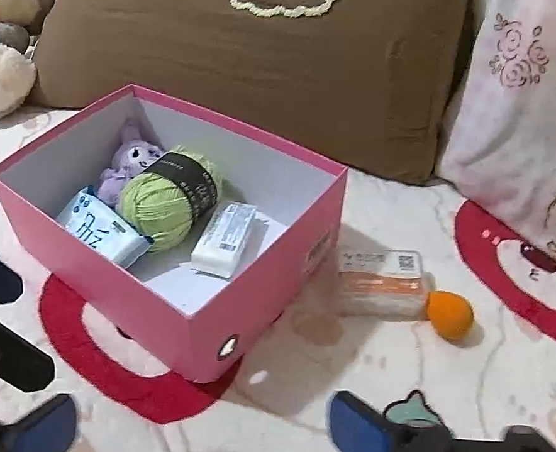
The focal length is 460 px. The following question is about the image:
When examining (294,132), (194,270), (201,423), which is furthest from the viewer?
(294,132)

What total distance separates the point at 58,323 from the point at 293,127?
345 mm

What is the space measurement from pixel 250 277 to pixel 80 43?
49.2 centimetres

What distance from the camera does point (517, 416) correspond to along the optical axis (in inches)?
13.71

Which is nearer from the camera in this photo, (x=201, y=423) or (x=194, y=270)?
(x=201, y=423)

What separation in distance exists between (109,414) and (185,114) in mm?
310

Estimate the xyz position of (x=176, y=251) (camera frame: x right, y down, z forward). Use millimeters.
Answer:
(-100, 24, 457)

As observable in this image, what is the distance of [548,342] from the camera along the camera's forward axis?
0.402m

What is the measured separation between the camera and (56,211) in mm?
475

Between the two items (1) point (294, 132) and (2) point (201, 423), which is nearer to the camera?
(2) point (201, 423)

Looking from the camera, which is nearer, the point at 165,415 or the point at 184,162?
the point at 165,415

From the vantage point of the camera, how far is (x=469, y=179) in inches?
20.23

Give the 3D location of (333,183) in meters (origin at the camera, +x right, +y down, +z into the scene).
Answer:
(0.045, -0.035, 0.383)

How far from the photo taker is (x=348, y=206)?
0.518 m

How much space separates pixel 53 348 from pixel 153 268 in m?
0.122

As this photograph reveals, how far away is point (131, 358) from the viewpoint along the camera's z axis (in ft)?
1.218

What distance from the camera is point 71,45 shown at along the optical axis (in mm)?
611

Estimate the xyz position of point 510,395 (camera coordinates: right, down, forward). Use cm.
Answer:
(21.3, 14.0, 36.3)

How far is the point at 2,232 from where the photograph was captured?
1.539ft

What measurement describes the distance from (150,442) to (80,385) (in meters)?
0.079

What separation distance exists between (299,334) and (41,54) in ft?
1.905

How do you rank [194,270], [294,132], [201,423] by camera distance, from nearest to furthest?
[201,423], [194,270], [294,132]

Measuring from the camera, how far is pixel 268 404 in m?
0.349
